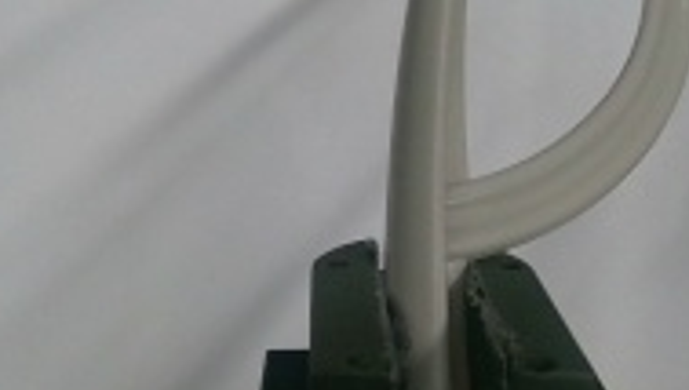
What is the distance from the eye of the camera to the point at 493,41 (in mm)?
332

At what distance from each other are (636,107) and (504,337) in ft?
0.133

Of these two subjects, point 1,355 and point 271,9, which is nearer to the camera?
point 1,355

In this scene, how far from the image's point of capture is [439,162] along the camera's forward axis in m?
0.093

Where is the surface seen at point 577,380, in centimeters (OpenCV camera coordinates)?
(2.2, 1.7, 7.2)

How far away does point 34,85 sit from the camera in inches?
12.15

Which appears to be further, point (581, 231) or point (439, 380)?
point (581, 231)

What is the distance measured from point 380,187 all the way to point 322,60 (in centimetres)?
6.5

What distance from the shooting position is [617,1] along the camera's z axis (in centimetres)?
34.8

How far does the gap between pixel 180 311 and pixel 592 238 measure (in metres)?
0.146

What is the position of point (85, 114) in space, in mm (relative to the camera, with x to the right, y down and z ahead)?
(-98, -30, 302)

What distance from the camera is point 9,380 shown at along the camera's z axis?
0.243 metres

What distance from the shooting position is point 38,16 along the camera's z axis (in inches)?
12.96

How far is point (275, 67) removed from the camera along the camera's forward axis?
32.0cm

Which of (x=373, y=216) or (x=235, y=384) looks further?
(x=373, y=216)

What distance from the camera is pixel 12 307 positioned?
0.257 meters

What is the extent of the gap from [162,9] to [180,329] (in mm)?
146

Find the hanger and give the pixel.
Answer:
(431, 369)
